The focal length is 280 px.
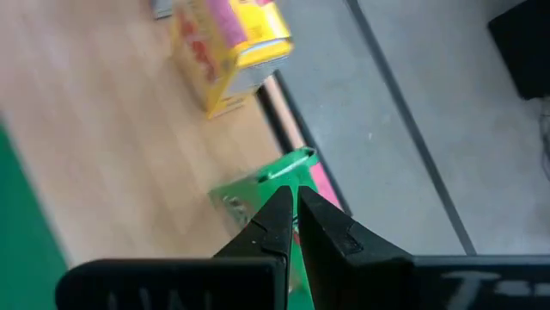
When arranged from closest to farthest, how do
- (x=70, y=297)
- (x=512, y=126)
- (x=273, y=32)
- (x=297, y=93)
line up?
(x=70, y=297), (x=273, y=32), (x=297, y=93), (x=512, y=126)

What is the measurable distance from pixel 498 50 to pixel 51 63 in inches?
93.52

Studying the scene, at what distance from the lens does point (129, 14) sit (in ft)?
0.84

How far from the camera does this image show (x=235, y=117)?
0.27 m

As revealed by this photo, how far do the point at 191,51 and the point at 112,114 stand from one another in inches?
3.66

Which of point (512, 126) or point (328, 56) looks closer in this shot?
point (328, 56)

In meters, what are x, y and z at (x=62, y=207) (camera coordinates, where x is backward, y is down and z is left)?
(-0.216, 0.041, 0.165)

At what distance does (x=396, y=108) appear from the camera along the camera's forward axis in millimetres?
1462

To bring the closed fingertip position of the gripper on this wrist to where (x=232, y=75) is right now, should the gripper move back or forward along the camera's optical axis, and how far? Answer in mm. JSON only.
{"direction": "forward", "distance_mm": 60}

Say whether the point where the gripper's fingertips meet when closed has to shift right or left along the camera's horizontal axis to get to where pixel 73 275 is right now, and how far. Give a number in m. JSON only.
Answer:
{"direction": "left", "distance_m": 0.036}

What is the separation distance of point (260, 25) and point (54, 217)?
21.0cm

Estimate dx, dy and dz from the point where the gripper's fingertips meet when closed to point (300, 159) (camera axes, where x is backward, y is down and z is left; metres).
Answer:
(-0.044, -0.016, -0.004)

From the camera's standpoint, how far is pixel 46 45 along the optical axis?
23.0 centimetres

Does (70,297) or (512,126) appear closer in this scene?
(70,297)

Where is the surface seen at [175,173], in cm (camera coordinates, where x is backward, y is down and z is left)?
(-24.8, 1.6, 8.7)

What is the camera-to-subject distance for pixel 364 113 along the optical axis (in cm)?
139.3

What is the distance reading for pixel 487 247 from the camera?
4.991ft

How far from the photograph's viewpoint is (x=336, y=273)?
63mm

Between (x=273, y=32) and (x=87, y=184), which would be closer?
(x=273, y=32)

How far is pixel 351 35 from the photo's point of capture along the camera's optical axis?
1.45m

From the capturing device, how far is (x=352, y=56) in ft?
4.68

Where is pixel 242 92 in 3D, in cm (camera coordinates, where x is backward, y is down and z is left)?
(-21.3, -4.8, 2.4)

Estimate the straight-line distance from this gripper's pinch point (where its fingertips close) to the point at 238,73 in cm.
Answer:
9.5

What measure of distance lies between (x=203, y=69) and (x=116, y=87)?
94 millimetres

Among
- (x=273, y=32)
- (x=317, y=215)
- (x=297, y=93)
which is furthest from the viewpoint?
(x=297, y=93)

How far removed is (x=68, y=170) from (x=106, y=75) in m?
0.09

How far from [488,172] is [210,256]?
1.89 meters
